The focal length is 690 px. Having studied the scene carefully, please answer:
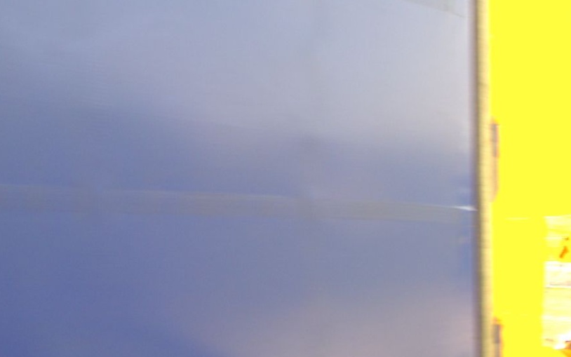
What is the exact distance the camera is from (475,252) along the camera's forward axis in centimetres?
217

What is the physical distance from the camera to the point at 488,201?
223 cm

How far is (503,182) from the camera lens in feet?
7.57

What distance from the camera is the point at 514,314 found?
2.27 meters

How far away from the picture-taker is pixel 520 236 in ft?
7.64

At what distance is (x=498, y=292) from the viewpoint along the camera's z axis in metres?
2.23

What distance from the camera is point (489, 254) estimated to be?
224 centimetres

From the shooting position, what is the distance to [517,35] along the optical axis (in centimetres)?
238
